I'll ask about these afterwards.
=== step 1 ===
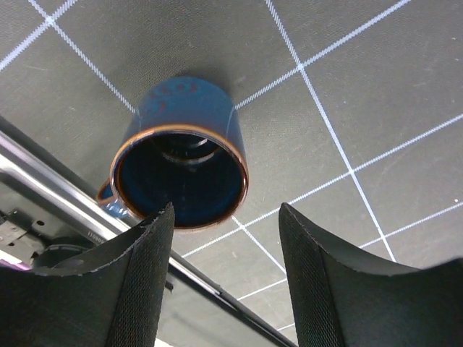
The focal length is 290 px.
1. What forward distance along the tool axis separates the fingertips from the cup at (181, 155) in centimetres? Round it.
5 centimeters
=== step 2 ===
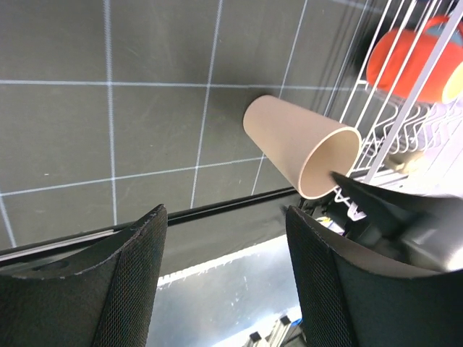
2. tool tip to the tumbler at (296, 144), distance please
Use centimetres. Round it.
16 centimeters
